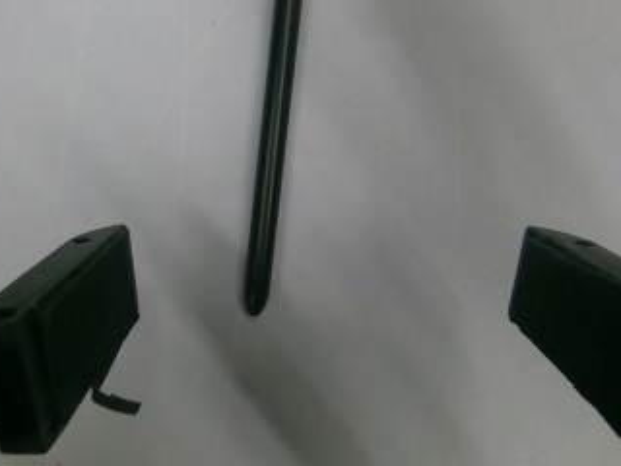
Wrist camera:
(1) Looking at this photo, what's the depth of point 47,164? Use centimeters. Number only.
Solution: 11.3
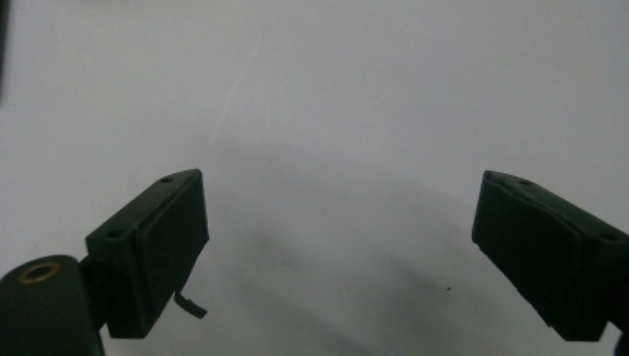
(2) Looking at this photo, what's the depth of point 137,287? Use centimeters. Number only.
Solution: 6.2
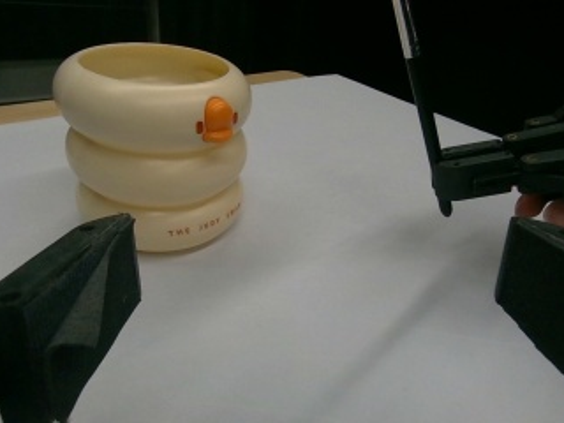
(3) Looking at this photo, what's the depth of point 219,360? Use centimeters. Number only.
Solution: 17.7
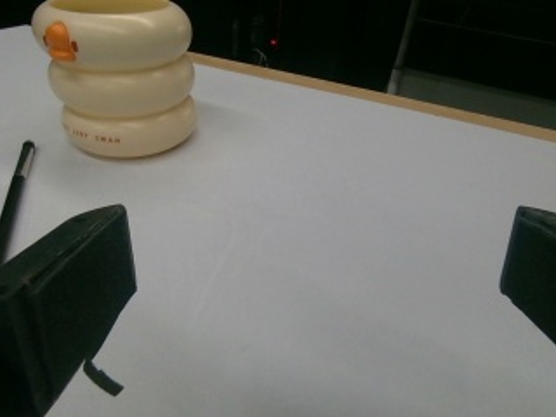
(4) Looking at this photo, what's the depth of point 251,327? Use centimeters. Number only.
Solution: 17.6
